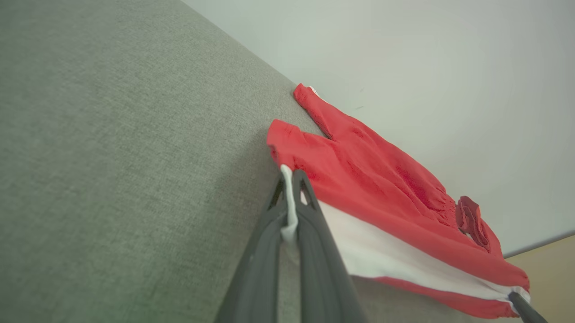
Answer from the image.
depth reading for the point at 370,38	468 millimeters
farther item, the point at 134,157 vs the point at 514,120	The point at 514,120
estimated depth of the point at 406,69	509 millimeters
the point at 223,199 depth from viewpoint	148 millimeters
